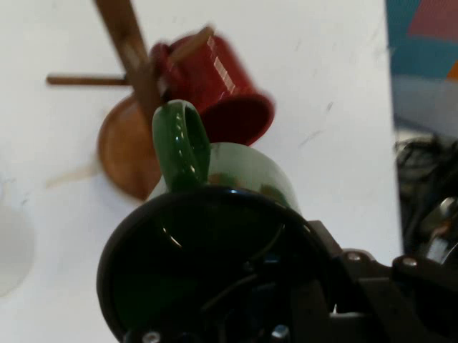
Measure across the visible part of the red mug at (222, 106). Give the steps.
Actual size ≈ 12.3 cm
Opposite edges: (174, 42), (250, 143)
Apparent size = √((250 - 174)² + (143 - 42)²) = 126 px
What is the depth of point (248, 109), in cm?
42.8
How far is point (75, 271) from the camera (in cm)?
43.8
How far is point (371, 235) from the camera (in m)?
0.44
